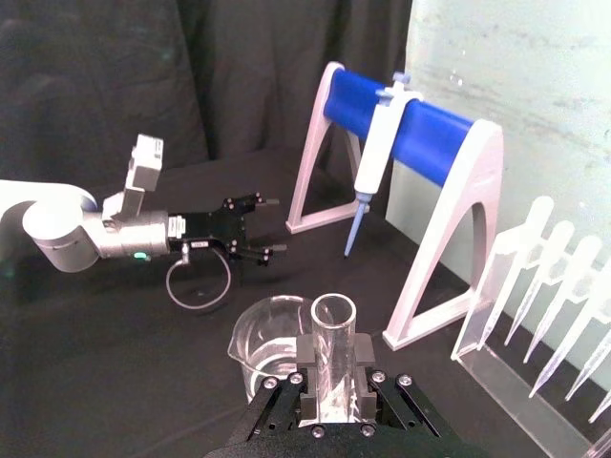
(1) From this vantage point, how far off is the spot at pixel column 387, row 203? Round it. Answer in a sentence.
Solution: Relative to the camera, the spot at pixel column 387, row 203 sits at a depth of 44 inches.
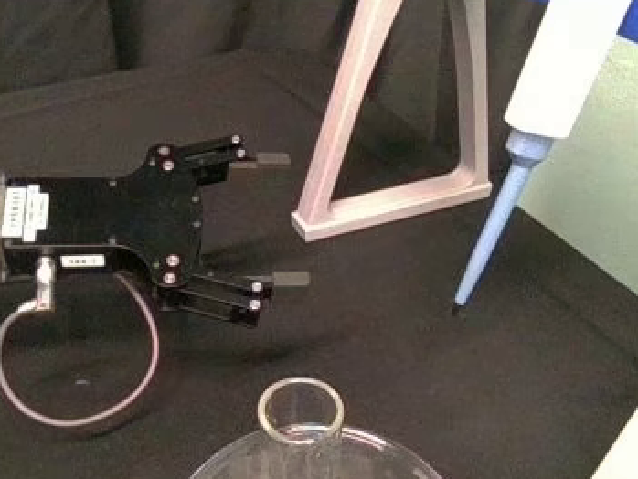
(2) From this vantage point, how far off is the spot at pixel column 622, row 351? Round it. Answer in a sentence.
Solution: Relative to the camera, the spot at pixel column 622, row 351 sits at a depth of 18 inches.
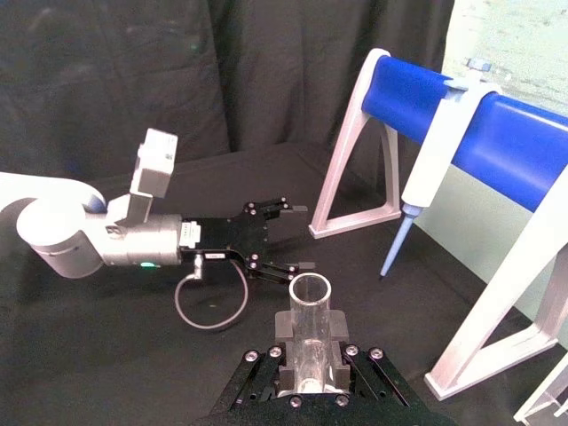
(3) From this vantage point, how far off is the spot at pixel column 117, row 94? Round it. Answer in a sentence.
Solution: Relative to the camera, the spot at pixel column 117, row 94 sits at a depth of 26 inches.
